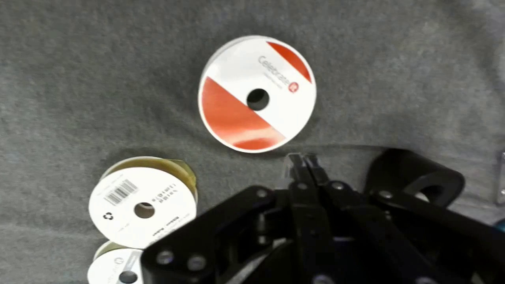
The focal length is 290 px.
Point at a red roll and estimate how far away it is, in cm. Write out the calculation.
Position in the image: (257, 82)
Opposite edges: (199, 82), (314, 106)
Apparent size = sqrt((314 - 199)^2 + (106 - 82)^2) = 117 px
Physical size: about 10.0 cm
Depth = focal length * physical size / apparent size = 290 * 10.0 / 117 = 24.8 cm
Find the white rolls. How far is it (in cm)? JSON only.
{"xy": [126, 215], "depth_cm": 28.3}
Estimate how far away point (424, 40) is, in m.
0.269
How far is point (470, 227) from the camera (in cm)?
10.0
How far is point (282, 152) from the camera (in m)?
0.300
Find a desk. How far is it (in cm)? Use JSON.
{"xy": [79, 79], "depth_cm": 24.4}
